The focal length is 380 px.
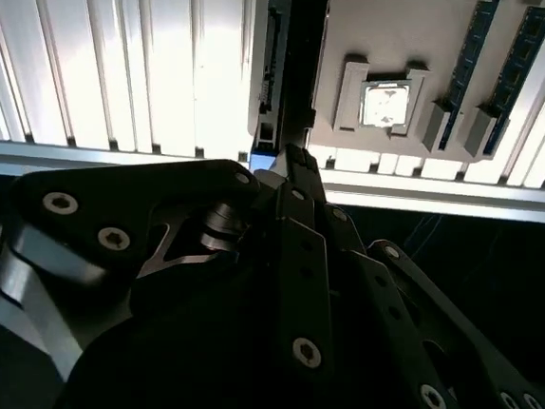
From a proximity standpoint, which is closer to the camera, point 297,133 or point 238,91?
point 297,133

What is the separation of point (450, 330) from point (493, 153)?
245mm

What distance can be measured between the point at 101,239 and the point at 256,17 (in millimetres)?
255

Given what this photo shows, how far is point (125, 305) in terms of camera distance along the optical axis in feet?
0.245

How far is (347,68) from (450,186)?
15.7cm

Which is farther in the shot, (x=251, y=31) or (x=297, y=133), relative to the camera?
(x=251, y=31)

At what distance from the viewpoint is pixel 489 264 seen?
1447 mm

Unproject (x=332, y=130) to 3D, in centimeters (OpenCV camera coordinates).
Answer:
(4.9, -6.0, 30.7)

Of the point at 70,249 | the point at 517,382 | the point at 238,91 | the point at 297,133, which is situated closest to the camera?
the point at 70,249

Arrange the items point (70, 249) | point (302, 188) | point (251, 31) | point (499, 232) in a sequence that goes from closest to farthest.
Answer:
point (70, 249), point (302, 188), point (251, 31), point (499, 232)

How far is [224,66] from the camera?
30.0 centimetres

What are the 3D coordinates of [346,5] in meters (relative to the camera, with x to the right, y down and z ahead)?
(0.053, -0.143, 0.267)

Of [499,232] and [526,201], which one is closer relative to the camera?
[526,201]

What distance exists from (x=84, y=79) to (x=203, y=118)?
0.104 m

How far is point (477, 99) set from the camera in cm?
30.0

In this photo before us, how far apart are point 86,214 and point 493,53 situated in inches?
12.34

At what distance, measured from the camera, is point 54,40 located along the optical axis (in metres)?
0.293

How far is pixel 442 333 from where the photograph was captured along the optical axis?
9.9 cm

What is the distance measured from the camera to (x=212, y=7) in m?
0.277

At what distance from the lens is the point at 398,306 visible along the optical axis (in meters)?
0.088

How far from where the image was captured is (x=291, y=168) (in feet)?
0.473

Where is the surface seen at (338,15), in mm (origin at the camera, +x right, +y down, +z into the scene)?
(48, -138, 271)

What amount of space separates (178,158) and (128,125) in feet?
0.172
